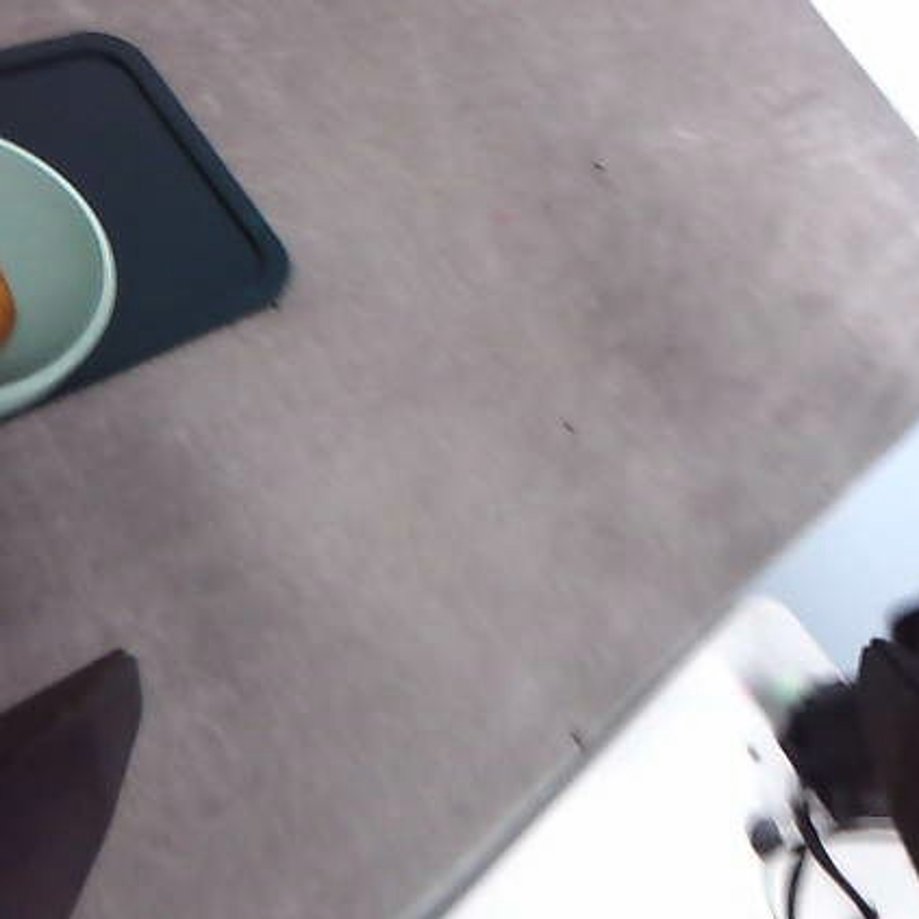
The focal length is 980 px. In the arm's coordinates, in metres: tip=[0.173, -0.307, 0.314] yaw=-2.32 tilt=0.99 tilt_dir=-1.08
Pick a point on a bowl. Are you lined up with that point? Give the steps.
Bowl: pixel (35, 222)
Going straight down, the gripper lands at: (143, 916)
Gap right in the picture ≈ -0.094 m
Gap up in the picture ≈ 0.246 m
Picture right, in the arm's axes = (cos(yaw), sin(yaw)) = (cos(-2.32), sin(-2.32)) = (-0.681, -0.732)
Picture up, in the arm's axes = (-sin(yaw), cos(yaw)) = (0.732, -0.681)
Move = gap right × picture right + gap up × picture up = -0.094 × (-0.681, -0.732) + 0.246 × (0.732, -0.681) = (0.244, -0.099) m
Target = tip + move = (0.173, -0.307) + (0.244, -0.099) = (0.417, -0.406) m
Distance to move = √(0.244² + (-0.099)²) = 0.263 m
Lined up (within 0.02 m)? 0.263 ≥ 0.02, so no
